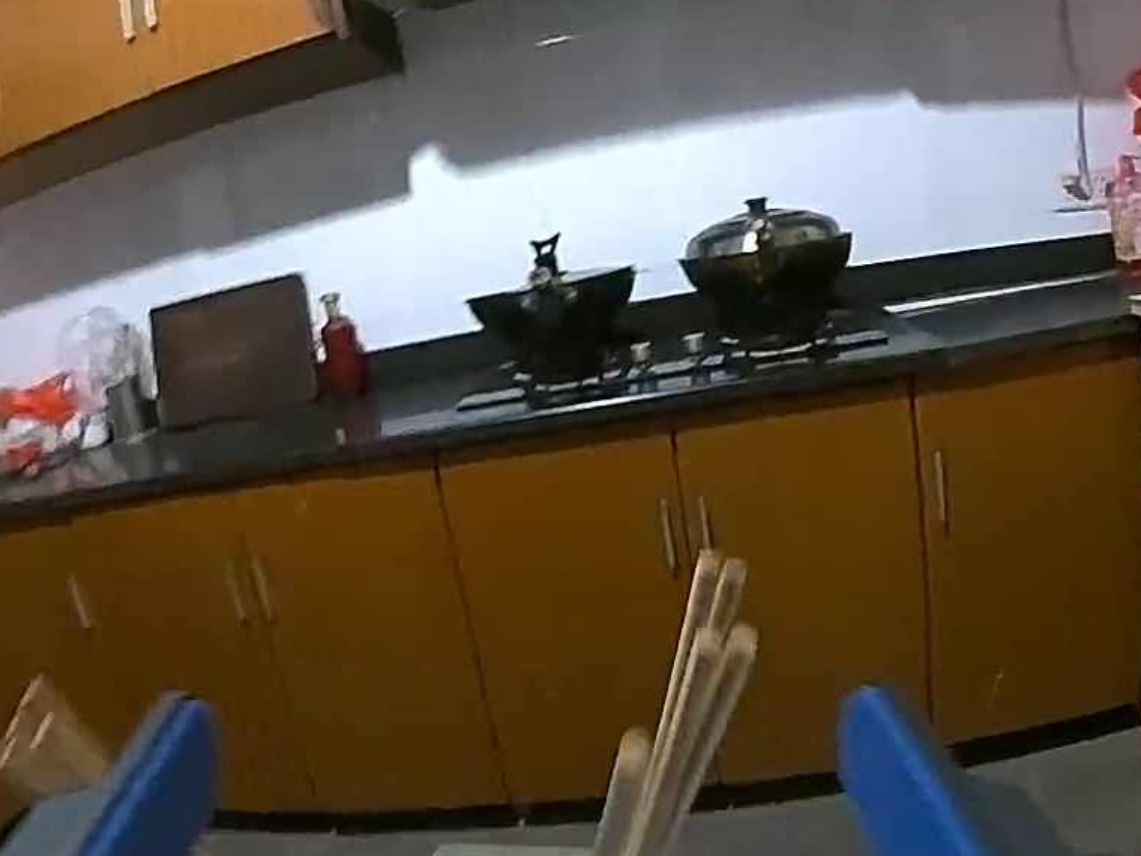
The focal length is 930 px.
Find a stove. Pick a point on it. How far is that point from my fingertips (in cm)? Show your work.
Where the fingertips would meet: at (540, 705), depth ≈ 12.9 cm
Stove: at (704, 359), depth ≈ 153.9 cm
Ahead = object depth − fingertip depth = 153.9 − 12.9 = 141.0 cm
Right of the fingertips ≈ 28.9 cm
Down from the fingertips ≈ -18.8 cm
Straight-line distance = √(ahead² + right² + down²) = √(141.0² + 28.9² + (-18.8)²) = 145.2 cm
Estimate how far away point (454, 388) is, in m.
1.808
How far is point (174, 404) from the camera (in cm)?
210.0
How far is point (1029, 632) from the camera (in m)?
1.387
